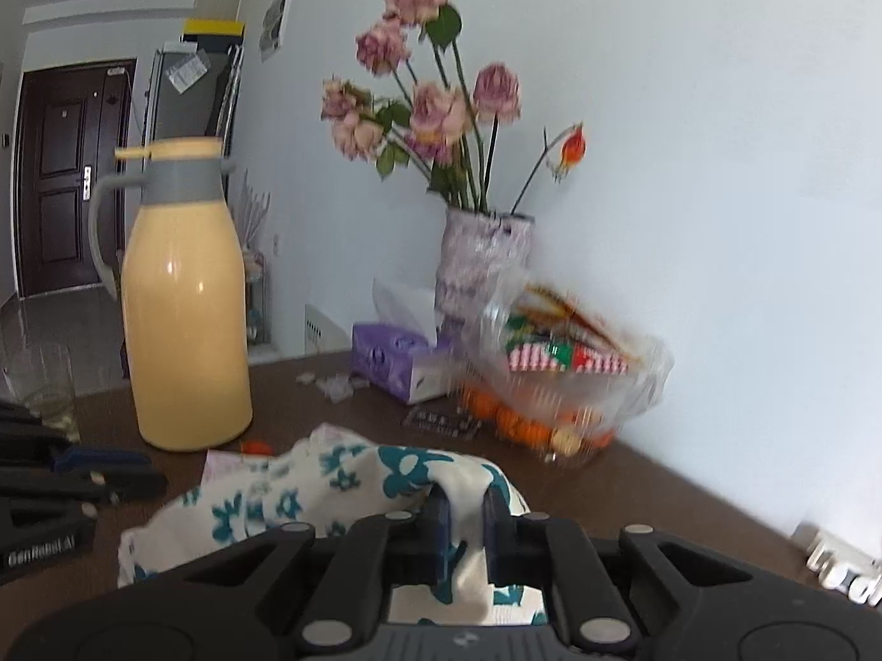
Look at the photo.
Turning the photo upside down by spinning it 180 degrees, on which side would the garment at (237,509) appear, right or left?
right
In a photo editor, should I drag the vase left or right to bring it horizontally closer to the yellow jug?
left
Does the yellow jug appear somewhere other than right of the photo's centre?
yes
Should the camera swing left or right to bring the garment at (237,509) toward the centre of the view?
left
